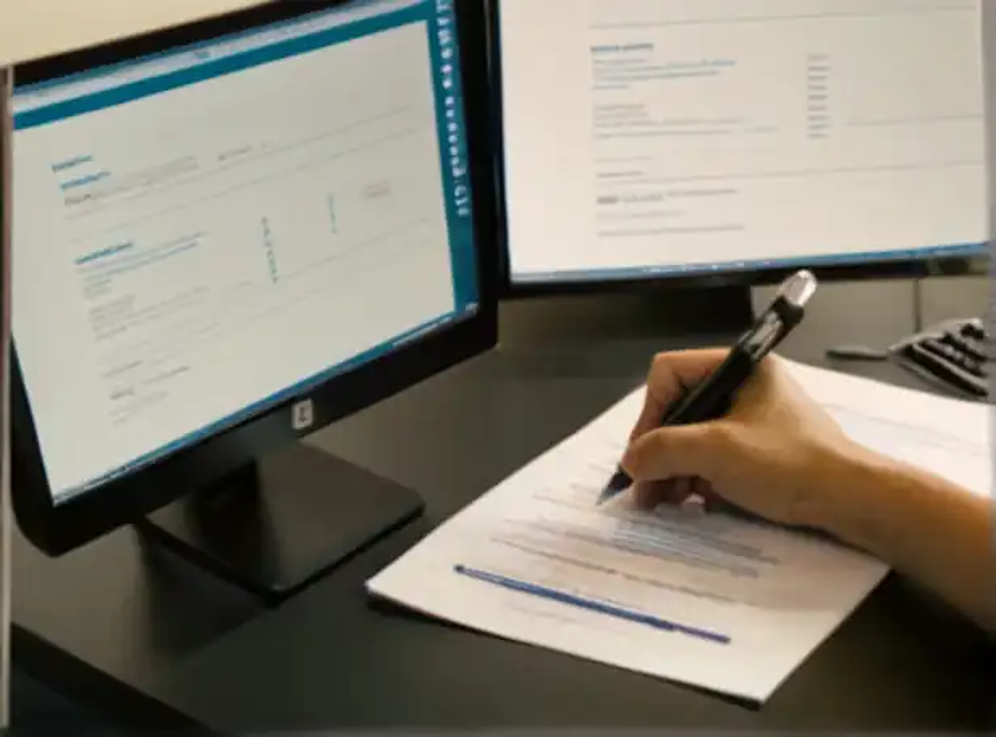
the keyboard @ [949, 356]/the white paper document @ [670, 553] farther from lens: The keyboard.
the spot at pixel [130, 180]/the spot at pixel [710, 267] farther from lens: The spot at pixel [710, 267].
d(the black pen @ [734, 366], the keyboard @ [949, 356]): 7.3 in.
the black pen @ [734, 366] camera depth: 42.6 in.
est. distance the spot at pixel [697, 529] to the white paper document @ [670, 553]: 1.0 in.
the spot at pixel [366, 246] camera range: 42.4 in.
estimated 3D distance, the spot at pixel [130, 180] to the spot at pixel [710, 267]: 15.5 in.
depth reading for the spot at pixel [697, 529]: 41.5 in.
